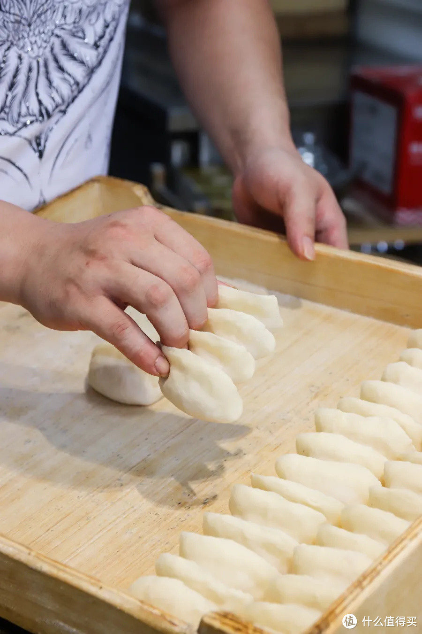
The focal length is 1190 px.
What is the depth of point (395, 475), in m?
0.745
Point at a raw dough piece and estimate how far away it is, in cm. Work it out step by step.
Pixel: (328, 477)
Edges: (275, 463), (380, 485)
Size in pixels = sqrt((380 - 275)^2 + (485 - 463)^2) = 107 px
Physical size: about 6.8 cm
Distance from the camera = focal length * physical size / size in pixels = 1190 * 6.8 / 107 = 75.6 cm
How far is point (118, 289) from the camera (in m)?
0.744
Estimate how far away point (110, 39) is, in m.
1.027
